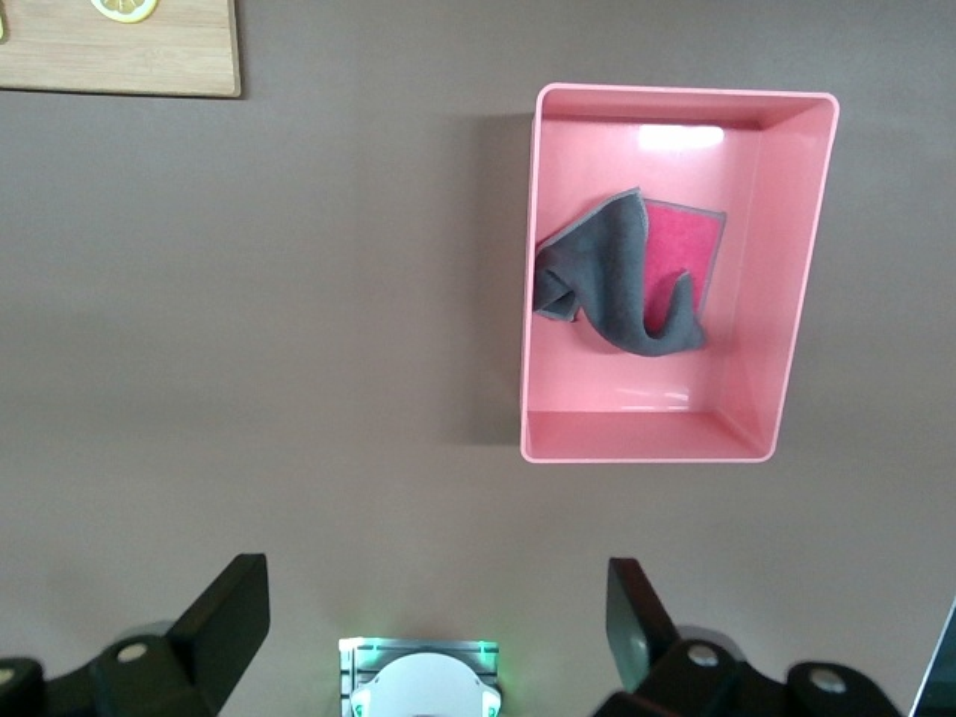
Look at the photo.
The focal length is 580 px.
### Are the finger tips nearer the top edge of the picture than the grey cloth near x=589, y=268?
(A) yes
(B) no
B

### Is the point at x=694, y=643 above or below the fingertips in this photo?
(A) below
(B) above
A

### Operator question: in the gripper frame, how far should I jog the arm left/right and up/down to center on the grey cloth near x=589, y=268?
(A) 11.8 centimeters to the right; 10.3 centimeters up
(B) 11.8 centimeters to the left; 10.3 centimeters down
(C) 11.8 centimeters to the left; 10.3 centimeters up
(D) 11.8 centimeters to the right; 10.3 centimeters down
A

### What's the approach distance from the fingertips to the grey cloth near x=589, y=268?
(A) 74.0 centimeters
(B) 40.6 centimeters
B

